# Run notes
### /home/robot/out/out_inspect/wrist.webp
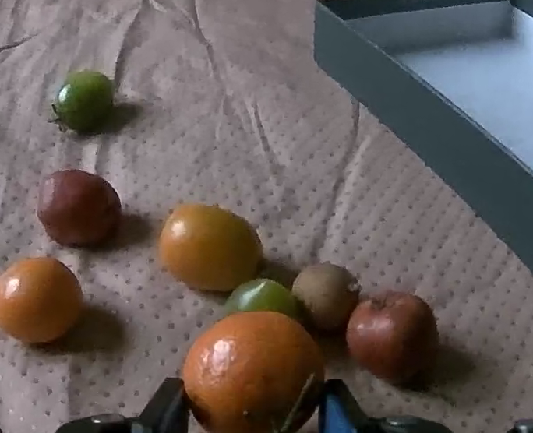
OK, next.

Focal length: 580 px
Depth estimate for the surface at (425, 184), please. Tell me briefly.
About 10.9 inches.

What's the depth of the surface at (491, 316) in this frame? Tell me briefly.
The surface at (491, 316) sits about 8.7 inches away.

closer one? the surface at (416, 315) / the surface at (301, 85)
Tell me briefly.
The surface at (416, 315) is in front.

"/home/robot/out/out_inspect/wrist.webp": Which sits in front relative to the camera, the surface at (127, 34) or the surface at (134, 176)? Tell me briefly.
Pretty sure it's the surface at (134, 176).

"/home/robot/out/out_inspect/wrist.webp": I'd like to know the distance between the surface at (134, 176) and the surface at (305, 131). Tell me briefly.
~3.6 inches

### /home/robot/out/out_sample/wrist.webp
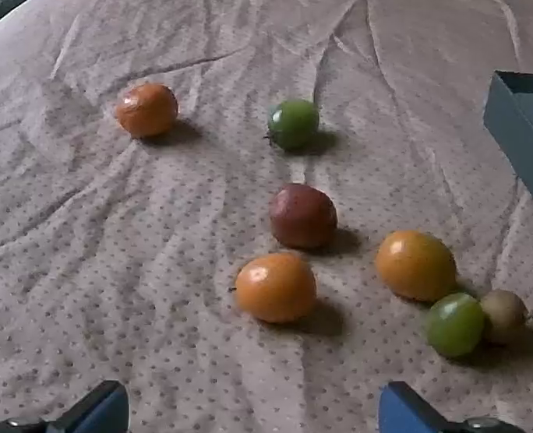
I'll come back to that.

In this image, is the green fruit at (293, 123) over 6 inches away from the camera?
Yes.

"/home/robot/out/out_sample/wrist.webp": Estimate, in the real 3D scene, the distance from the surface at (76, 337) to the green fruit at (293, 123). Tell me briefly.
My estimate is 7.6 inches.

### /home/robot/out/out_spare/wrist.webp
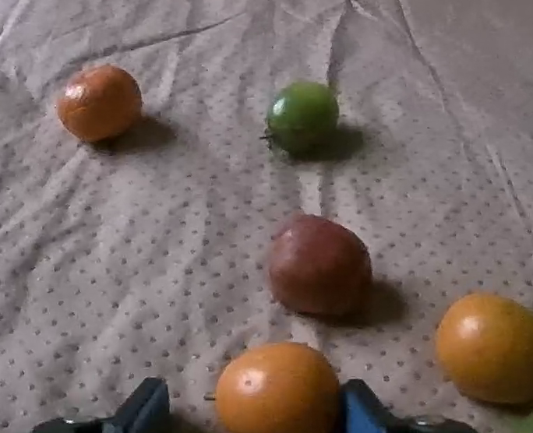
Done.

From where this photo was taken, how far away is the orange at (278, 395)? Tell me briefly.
Close to 5.8 inches.

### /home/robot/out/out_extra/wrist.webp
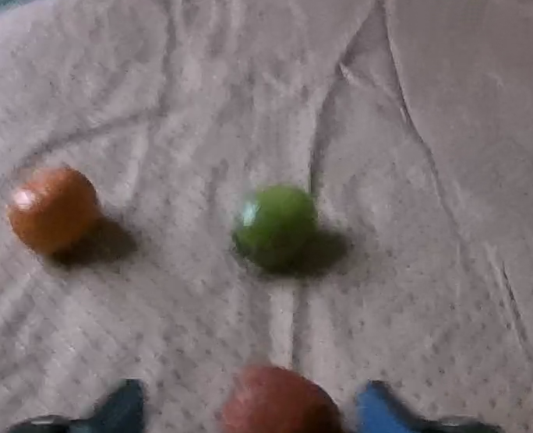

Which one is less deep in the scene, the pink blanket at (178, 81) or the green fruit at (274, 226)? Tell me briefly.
The green fruit, it seems.

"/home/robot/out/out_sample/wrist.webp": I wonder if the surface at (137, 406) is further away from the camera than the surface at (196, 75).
No.

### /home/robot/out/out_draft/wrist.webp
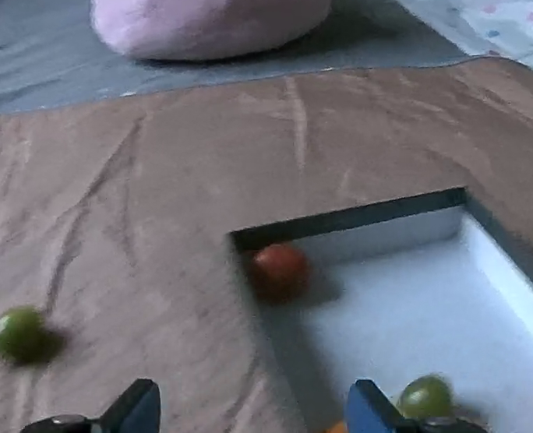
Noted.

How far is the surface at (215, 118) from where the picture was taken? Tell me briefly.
Estimated at 22.0 inches.

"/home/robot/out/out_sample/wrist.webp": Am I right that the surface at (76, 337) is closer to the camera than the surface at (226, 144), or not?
Yes.

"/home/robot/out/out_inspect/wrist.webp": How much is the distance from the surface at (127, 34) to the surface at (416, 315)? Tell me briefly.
That's roughly 11.5 inches.

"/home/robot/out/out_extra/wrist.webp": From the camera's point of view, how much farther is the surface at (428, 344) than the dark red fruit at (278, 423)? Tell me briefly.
The surface at (428, 344) is 1.8 inches farther back.

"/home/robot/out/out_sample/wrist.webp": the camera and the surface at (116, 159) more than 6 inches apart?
Yes.

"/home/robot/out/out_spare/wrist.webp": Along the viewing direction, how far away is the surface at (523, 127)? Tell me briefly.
It's about 11.0 inches away.

